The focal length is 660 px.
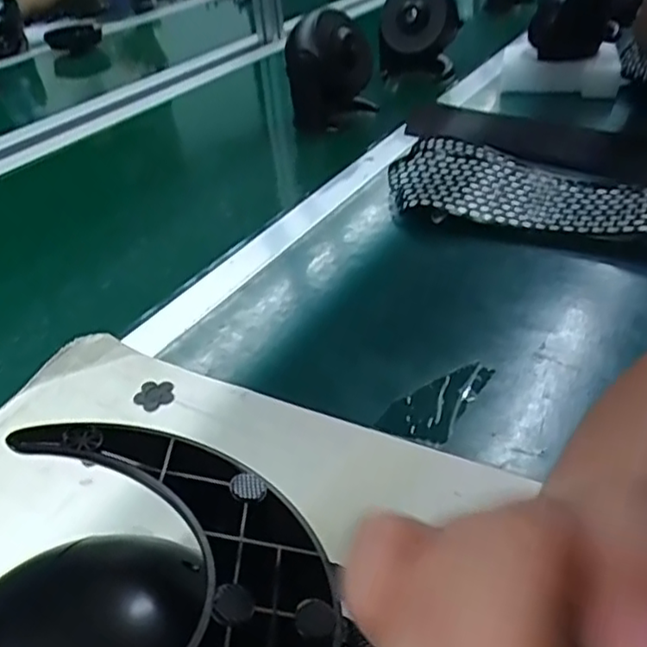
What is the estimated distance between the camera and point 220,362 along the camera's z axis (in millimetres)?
465

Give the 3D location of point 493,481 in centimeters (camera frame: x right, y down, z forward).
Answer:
(9.3, 8.7, 36.1)

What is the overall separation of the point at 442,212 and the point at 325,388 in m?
0.25

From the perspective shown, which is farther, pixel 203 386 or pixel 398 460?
pixel 203 386

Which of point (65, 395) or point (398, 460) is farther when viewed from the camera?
point (65, 395)

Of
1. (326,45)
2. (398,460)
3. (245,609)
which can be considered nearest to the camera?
(245,609)

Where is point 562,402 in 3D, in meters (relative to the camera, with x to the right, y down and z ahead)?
(0.148, 0.049, 0.407)

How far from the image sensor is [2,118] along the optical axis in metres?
1.46

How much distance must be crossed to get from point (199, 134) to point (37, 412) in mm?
801

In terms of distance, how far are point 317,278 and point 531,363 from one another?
0.19 metres

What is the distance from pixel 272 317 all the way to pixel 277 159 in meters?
0.58

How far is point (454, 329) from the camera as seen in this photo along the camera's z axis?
469 millimetres

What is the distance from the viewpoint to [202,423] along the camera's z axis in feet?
1.36

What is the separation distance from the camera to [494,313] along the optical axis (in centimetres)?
49.1

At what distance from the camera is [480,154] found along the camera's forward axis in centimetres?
66.1

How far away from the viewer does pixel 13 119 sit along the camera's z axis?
4.855 feet

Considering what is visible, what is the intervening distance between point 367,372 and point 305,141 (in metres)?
0.57

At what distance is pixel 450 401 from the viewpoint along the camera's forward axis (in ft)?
1.37

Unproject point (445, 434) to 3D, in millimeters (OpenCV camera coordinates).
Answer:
(73, 66, 393)

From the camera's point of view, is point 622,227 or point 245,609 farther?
point 622,227

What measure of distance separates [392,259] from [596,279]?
0.16 meters

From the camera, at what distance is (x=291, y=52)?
0.82 metres

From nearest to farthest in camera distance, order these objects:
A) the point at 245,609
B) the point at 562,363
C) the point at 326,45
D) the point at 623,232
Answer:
the point at 245,609 < the point at 562,363 < the point at 623,232 < the point at 326,45
